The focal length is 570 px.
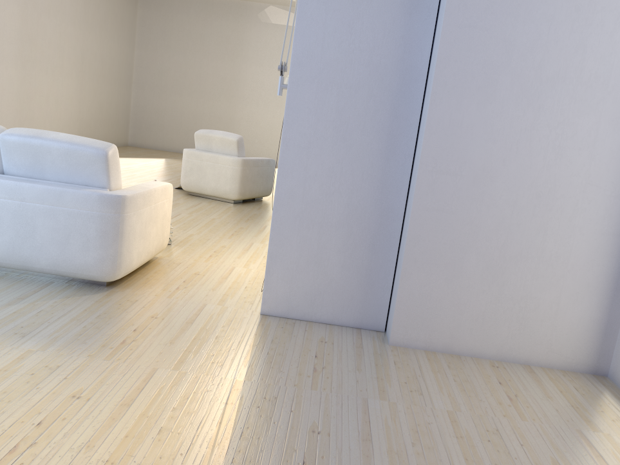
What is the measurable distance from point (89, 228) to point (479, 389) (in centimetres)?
224

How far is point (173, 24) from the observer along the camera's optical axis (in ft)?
42.8

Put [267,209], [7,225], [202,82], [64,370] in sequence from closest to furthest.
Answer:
[64,370] < [7,225] < [267,209] < [202,82]

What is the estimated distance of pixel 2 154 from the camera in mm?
3288

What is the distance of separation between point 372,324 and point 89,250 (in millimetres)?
1661

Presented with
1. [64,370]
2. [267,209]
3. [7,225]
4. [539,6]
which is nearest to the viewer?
[64,370]

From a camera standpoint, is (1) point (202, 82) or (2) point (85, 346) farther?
(1) point (202, 82)

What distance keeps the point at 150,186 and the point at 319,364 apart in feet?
5.59

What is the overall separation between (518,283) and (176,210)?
13.3ft

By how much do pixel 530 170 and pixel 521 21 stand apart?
0.72m

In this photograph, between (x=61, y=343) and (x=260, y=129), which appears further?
(x=260, y=129)

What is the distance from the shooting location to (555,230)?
2.89 metres

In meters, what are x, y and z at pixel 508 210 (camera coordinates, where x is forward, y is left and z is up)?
(2.89, -1.01, 0.11)

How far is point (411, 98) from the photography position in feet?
9.85

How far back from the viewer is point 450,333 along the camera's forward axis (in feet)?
9.91

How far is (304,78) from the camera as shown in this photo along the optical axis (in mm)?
3013

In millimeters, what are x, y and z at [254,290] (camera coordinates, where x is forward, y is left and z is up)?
(3691, 358, -377)

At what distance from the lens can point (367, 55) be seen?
297 centimetres

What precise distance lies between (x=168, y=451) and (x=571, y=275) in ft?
7.08

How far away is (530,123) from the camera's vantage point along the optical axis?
9.20ft

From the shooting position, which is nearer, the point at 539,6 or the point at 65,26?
the point at 539,6

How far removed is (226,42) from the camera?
13.1m

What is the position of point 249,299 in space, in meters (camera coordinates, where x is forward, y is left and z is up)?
(3.50, 0.37, -0.41)
